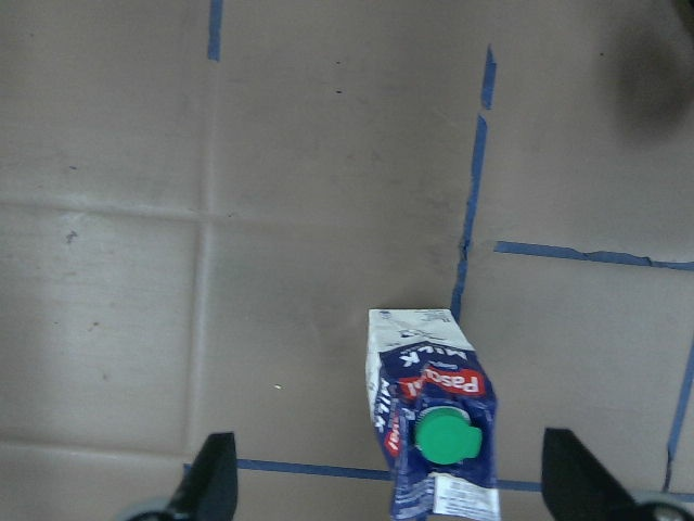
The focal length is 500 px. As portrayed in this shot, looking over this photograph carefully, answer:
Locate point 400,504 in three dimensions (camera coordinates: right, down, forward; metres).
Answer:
(0.030, 0.137, 0.286)

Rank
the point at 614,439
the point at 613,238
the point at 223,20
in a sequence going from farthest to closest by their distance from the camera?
the point at 614,439, the point at 613,238, the point at 223,20

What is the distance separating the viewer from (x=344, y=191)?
1.462ft

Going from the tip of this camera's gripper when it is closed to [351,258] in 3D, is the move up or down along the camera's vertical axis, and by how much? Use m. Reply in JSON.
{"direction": "up", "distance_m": 0.061}

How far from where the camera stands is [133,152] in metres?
0.44

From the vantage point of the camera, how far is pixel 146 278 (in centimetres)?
45.6

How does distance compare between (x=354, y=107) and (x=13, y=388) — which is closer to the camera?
(x=354, y=107)

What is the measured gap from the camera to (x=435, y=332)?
1.339 ft

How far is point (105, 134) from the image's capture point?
433 millimetres

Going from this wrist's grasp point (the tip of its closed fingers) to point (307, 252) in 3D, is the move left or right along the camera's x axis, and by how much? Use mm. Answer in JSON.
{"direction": "left", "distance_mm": 49}

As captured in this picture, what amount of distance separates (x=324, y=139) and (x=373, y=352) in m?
0.19

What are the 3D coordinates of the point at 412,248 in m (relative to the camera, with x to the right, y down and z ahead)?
(0.058, -0.013, 0.456)

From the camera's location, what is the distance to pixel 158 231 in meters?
0.45

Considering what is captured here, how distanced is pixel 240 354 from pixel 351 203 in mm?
175

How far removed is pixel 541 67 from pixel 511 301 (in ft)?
0.68

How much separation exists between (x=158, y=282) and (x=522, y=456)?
0.39 metres

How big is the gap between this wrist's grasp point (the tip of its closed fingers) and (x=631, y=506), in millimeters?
71

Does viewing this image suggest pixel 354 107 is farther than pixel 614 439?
No

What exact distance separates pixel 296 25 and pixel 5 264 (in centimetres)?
33.3

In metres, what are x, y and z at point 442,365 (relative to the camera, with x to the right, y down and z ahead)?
(0.059, 0.065, 0.316)

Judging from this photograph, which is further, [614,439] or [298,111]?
[614,439]

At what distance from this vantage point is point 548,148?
17.42 inches

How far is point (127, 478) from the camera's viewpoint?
491 millimetres

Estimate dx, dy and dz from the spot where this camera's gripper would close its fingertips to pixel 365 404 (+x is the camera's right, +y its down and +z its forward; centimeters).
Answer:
(0.5, 7.8, 32.2)

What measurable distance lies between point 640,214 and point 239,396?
0.41 m

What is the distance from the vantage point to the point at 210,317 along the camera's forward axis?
464 millimetres

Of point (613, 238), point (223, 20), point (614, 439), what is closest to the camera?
point (223, 20)
